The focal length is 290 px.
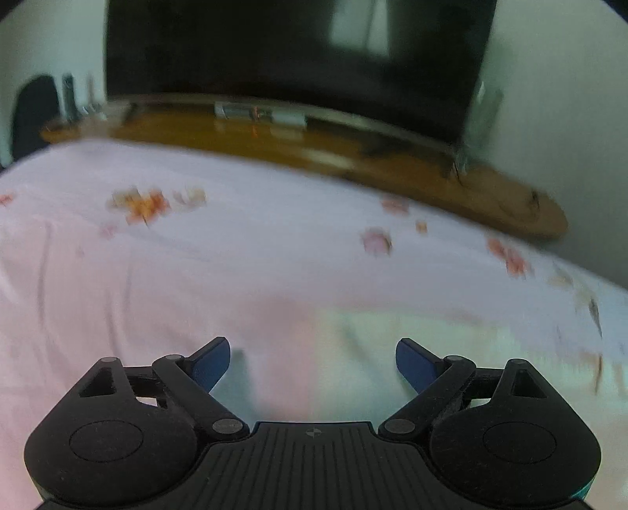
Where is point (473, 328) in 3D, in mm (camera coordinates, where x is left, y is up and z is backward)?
(-116, -42, -189)

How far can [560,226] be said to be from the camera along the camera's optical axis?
0.621m

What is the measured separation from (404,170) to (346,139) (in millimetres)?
188

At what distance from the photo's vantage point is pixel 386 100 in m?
0.609

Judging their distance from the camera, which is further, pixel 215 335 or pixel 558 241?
pixel 558 241

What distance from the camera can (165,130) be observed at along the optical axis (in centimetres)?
67.6

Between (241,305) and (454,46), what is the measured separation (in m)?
0.710

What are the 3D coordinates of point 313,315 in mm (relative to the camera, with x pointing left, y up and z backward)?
(1, -27, -179)

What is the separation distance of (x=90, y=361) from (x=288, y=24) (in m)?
0.774

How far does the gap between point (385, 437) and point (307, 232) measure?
200mm

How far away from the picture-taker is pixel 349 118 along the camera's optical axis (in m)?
0.664

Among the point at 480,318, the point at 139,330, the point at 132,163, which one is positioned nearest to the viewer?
the point at 139,330

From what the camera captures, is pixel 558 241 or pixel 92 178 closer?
pixel 92 178

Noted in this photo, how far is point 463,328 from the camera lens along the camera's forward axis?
0.617 feet

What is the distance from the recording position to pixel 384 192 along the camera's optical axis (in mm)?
581

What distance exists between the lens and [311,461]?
0.050 m

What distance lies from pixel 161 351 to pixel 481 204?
654 millimetres

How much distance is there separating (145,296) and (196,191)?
0.138 m

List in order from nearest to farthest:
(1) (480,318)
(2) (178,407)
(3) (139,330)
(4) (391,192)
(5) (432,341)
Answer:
1. (2) (178,407)
2. (3) (139,330)
3. (5) (432,341)
4. (1) (480,318)
5. (4) (391,192)

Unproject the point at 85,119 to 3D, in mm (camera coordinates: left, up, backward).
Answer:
(921, 610, -779)

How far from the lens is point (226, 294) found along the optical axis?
18.1cm

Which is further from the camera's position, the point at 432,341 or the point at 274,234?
the point at 274,234

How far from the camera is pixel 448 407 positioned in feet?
0.229
